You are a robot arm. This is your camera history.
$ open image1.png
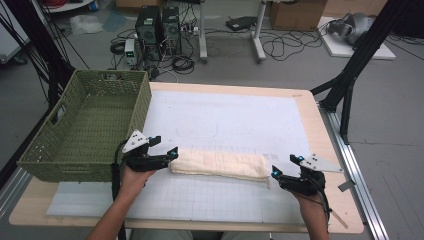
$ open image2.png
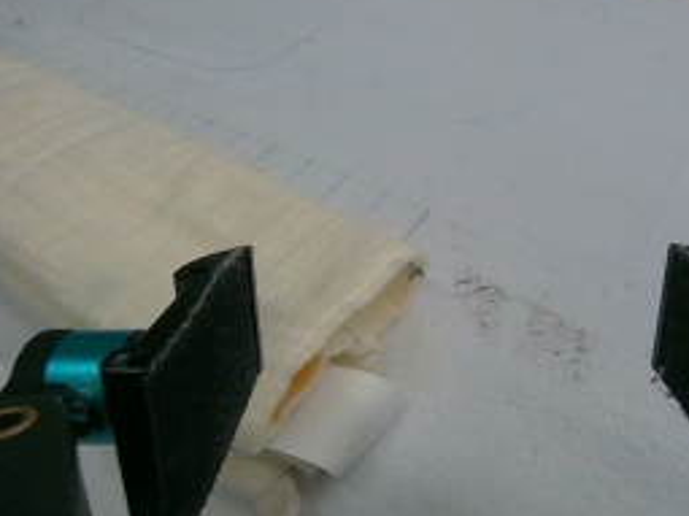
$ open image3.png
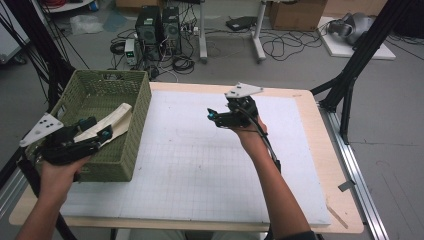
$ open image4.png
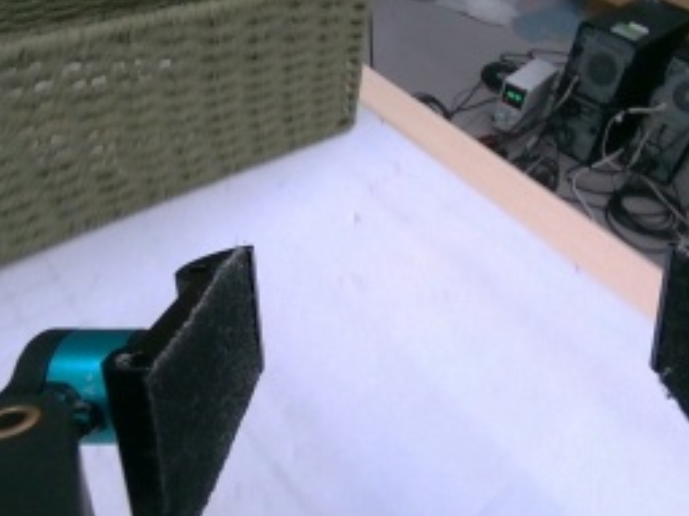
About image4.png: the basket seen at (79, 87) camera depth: 12.0 inches
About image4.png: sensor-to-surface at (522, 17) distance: 92.1 inches
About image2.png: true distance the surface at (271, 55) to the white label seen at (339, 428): 9.0 inches
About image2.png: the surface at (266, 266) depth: 7.2 inches
